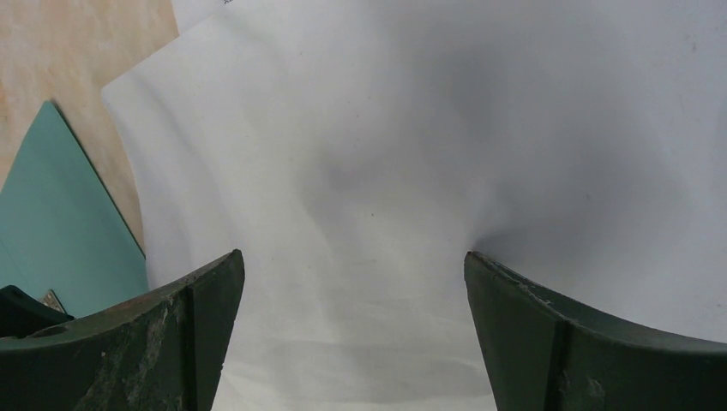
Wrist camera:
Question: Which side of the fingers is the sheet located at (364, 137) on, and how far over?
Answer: right: 0.004 meters

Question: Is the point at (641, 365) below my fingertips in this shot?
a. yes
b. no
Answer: a

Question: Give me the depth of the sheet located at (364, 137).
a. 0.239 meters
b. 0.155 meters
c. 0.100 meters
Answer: b

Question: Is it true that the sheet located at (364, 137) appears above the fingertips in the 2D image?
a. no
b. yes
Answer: b

